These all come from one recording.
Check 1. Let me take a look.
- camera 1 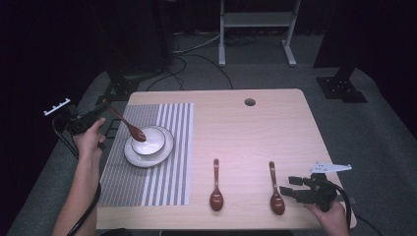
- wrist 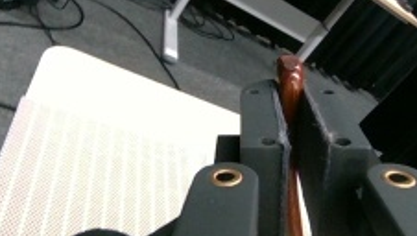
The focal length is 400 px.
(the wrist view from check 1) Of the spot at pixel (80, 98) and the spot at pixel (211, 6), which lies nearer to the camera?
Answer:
the spot at pixel (80, 98)
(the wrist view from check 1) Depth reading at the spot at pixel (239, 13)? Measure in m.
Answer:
2.47 m
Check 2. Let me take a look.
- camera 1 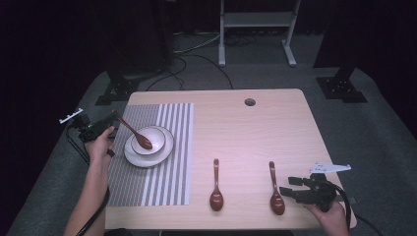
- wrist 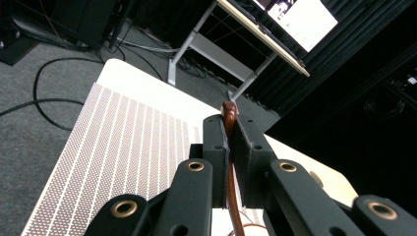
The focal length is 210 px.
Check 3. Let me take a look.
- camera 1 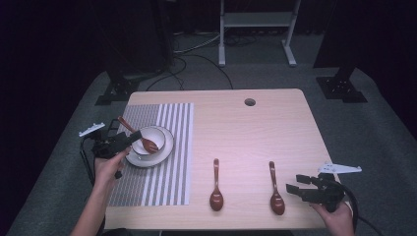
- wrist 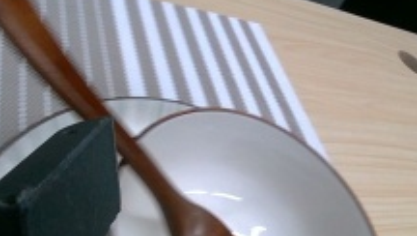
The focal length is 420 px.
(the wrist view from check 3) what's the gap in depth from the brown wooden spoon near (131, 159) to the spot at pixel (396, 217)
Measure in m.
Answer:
0.16 m
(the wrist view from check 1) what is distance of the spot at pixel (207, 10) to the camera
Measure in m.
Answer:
2.42 m
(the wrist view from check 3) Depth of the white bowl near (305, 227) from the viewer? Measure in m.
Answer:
0.20 m
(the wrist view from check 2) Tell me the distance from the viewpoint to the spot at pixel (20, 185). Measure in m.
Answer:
0.73 m
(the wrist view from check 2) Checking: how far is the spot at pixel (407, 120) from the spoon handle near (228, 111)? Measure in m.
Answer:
1.75 m
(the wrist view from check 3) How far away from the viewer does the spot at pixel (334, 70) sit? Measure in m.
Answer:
0.43 m
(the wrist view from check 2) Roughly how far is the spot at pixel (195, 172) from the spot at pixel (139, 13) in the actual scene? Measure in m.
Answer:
2.30 m
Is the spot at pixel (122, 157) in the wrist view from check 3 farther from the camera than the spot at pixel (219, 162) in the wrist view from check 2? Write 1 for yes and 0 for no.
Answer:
1
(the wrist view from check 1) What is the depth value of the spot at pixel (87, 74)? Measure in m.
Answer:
0.41 m
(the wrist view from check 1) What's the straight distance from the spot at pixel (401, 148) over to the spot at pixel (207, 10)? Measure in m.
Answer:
1.36 m
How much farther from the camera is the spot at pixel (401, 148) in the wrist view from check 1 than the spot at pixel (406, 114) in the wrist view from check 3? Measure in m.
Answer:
1.31 m
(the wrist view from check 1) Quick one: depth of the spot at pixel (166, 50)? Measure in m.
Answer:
1.83 m
